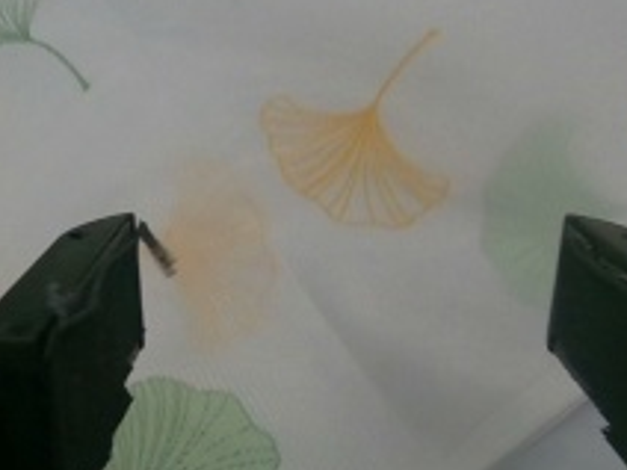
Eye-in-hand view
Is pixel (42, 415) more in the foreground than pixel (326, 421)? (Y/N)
Y

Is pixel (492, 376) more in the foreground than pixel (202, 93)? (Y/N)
Y

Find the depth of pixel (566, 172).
About 6.6 inches

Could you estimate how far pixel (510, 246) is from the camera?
About 6.3 inches

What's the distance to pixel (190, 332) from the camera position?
About 6.2 inches

